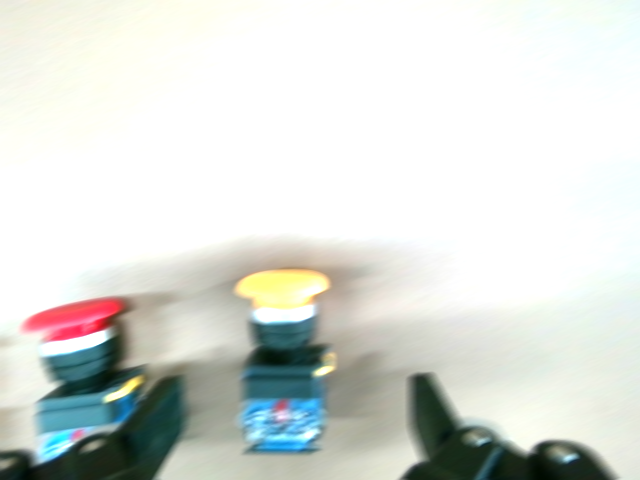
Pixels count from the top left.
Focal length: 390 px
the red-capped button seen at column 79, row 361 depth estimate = 18 cm
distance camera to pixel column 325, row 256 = 20 cm
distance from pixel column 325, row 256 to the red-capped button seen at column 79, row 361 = 12 cm
